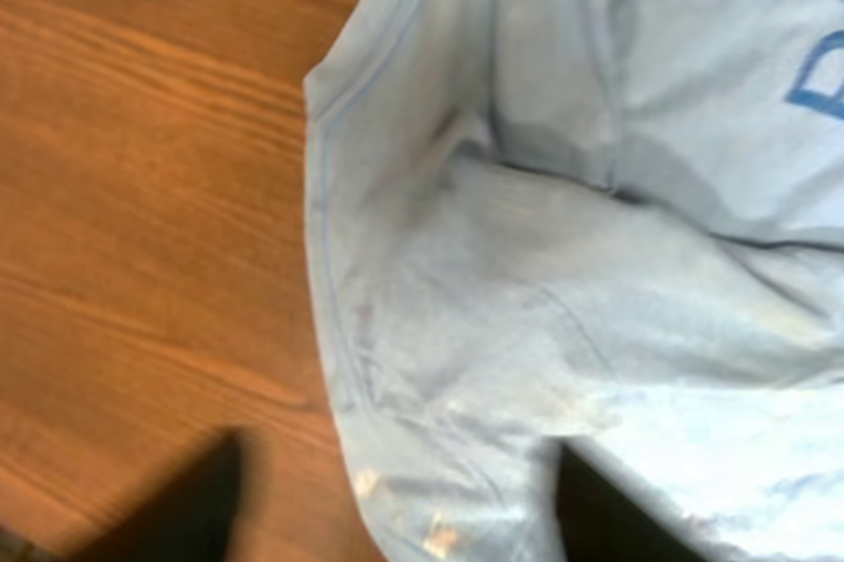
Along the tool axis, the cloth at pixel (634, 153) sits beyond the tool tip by 144 millimetres.
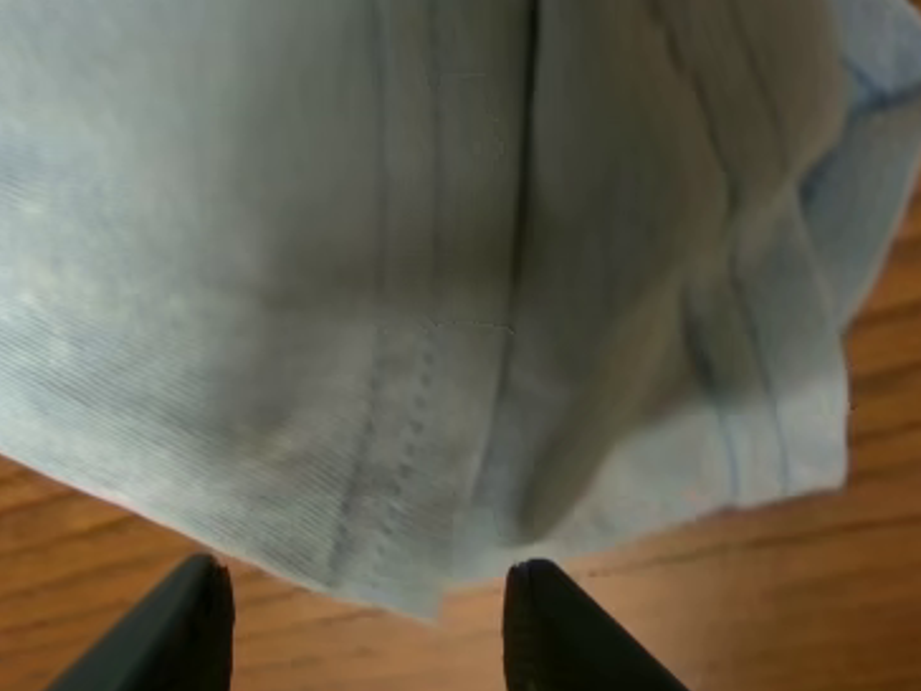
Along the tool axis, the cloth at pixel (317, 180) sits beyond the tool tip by 52 millimetres.
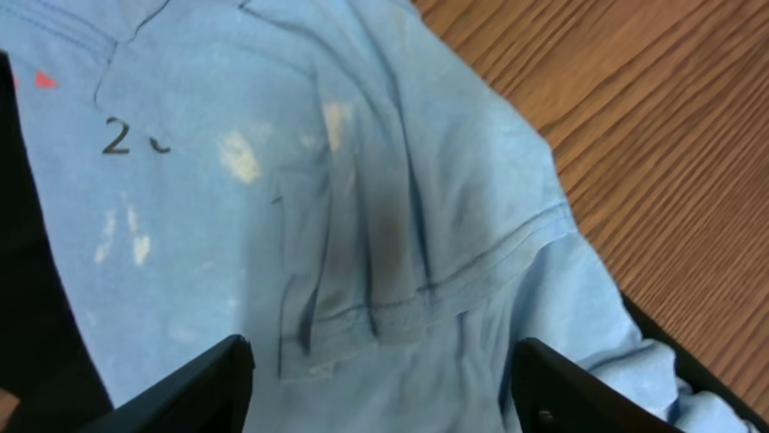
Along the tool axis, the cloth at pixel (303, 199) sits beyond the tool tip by 72 millimetres.
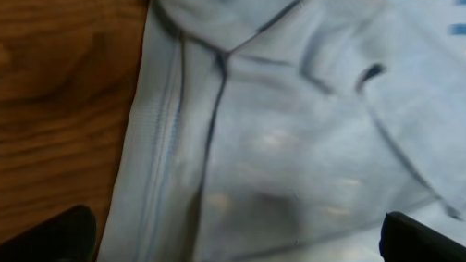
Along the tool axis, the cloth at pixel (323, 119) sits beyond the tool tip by 58 millimetres.
